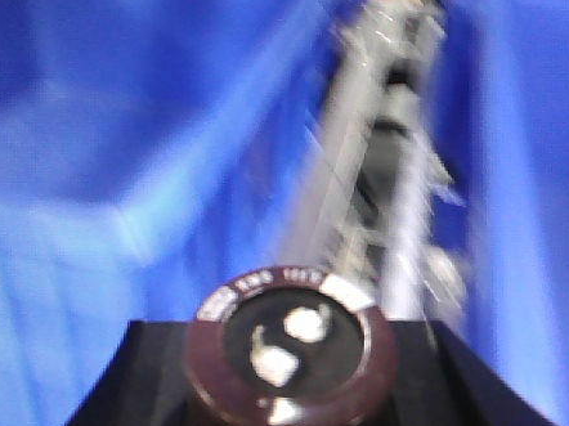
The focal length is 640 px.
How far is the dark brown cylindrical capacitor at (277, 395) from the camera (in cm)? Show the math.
Actual span ≈ 2.6 cm
Edges: (191, 395), (388, 395)
Span in the image = 388 − 191 = 197 px
Depth = focal length × actual span / span in the image = 640 × 2.6 / 197 = 8.4 cm
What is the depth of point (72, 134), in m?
0.60
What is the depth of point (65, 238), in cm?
23.5
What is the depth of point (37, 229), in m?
0.23
